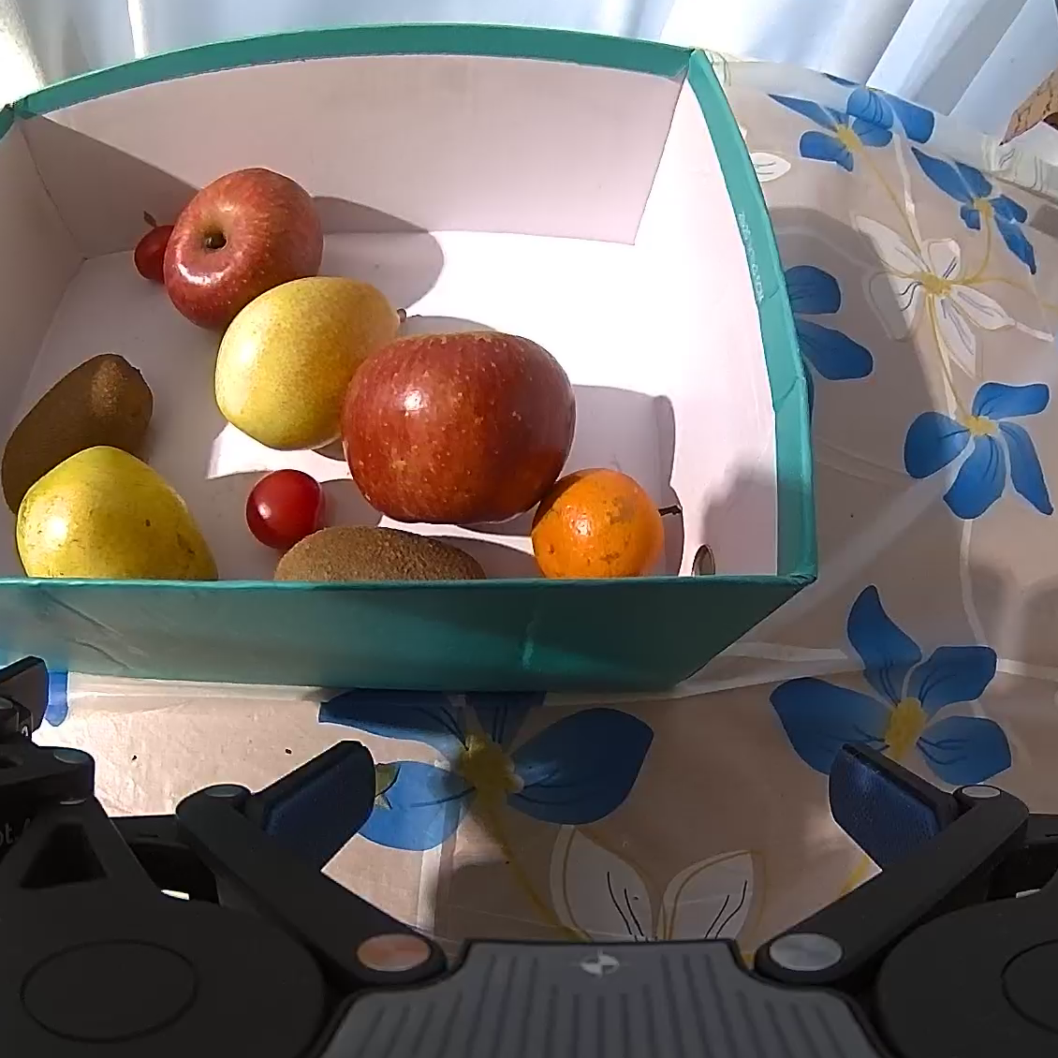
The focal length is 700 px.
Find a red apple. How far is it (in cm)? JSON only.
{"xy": [459, 430], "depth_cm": 17.7}
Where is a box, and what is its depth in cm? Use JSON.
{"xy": [563, 189], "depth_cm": 26.2}
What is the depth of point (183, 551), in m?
0.184
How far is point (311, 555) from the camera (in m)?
0.191
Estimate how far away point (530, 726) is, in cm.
22.2
